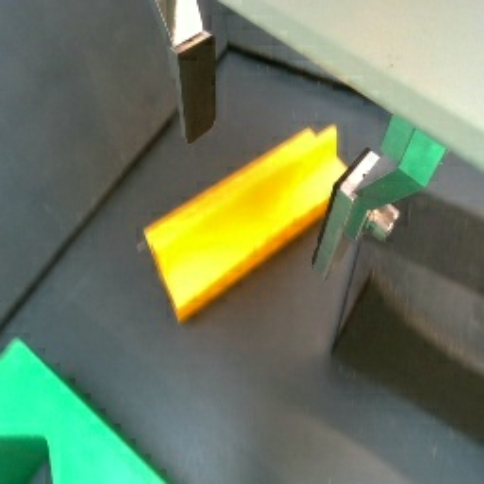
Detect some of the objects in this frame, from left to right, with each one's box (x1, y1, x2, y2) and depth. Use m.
1. green plastic block: [0, 340, 166, 484], 0.137 m
2. yellow plastic block: [146, 127, 346, 321], 0.194 m
3. green plastic block: [399, 130, 446, 187], 0.088 m

